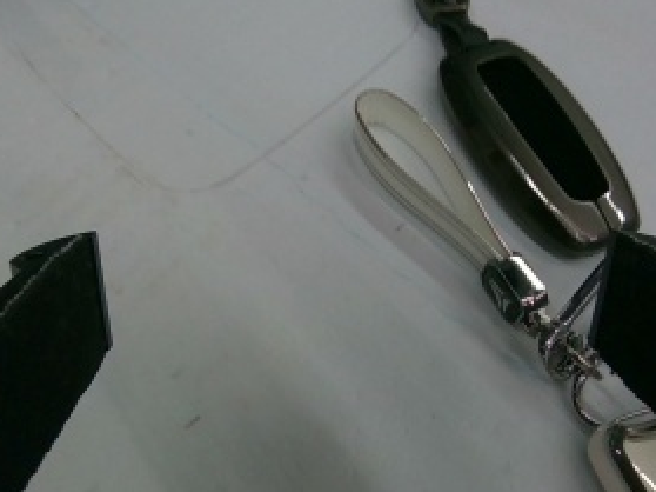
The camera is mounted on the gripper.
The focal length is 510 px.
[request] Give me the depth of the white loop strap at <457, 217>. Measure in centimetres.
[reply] In camera coordinates, the white loop strap at <457, 217> has a depth of 15.4 centimetres.
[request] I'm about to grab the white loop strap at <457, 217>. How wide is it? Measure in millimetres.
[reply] From the image, the width of the white loop strap at <457, 217> is estimated at 20 millimetres.
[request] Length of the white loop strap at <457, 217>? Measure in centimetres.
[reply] From one end to the other, the white loop strap at <457, 217> is roughly 7.2 centimetres.
